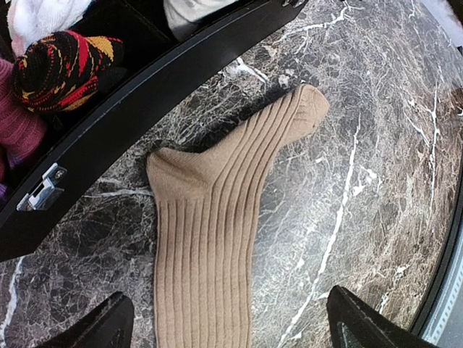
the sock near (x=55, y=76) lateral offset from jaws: 3.1 inches left
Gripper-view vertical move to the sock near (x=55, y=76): Up
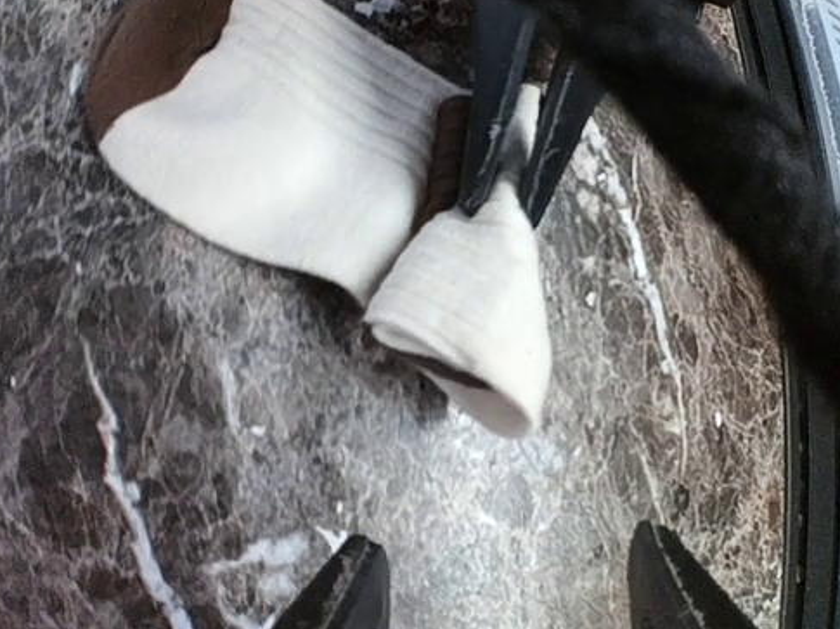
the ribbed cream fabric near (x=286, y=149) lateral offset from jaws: 2.2 inches left
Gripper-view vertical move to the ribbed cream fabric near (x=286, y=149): Up
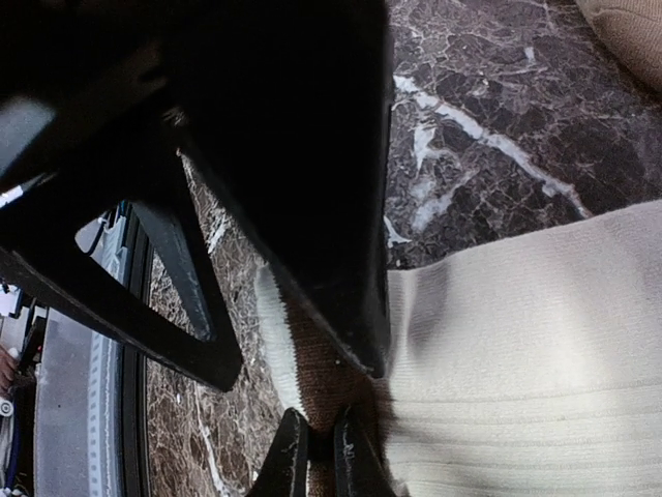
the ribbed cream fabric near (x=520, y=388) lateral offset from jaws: 2.0 inches right
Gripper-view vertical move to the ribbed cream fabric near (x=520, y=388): Up
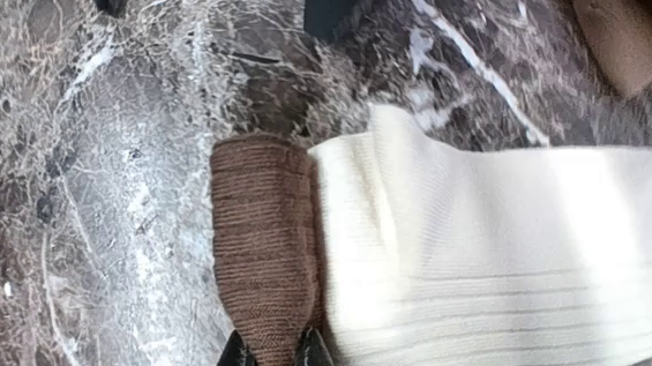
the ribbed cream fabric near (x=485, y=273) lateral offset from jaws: 2.3 inches right
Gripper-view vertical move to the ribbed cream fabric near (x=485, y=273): Up
